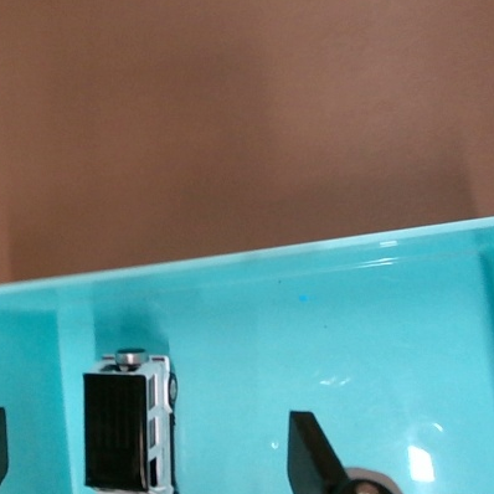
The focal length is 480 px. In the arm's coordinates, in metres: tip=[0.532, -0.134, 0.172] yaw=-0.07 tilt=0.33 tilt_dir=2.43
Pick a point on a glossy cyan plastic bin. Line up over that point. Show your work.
Glossy cyan plastic bin: at (426, 340)
Spot straight below the gripper: (231, 350)
Gap right in the image ≈ 0.125 m
Gap up in the image ≈ 0.009 m
Image right, in the arm's axes = (cos(yaw), sin(yaw)) = (cos(-0.07), sin(-0.07)) = (0.998, -0.070)
Image up, in the arm's axes = (-sin(yaw), cos(yaw)) = (0.070, 0.998)
Move = gap right * image right + gap up * image up = 0.125 * (0.998, -0.070) + 0.009 * (0.070, 0.998) = (0.125, 0.000) m
Goal = tip + move = (0.532, -0.134) + (0.125, 0.000) = (0.657, -0.134) m
Distance to move = sqrt(0.125^2 + 0.000^2) = 0.125 m
Lined up before moving (within 0.02 m)? 0.125 >= 0.02, so no
